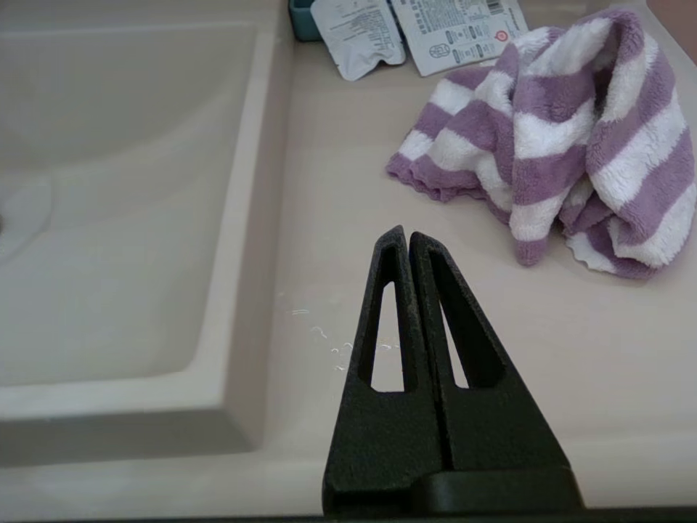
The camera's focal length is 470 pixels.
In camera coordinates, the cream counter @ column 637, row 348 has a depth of 25.3 centimetres.
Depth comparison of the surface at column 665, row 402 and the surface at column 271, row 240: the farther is the surface at column 271, row 240.
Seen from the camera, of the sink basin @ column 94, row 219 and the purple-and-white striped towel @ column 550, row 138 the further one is the sink basin.
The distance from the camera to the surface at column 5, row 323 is 36.4 centimetres.
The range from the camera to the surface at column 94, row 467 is 25.1 centimetres.
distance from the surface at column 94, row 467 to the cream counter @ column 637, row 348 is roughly 30.3 centimetres
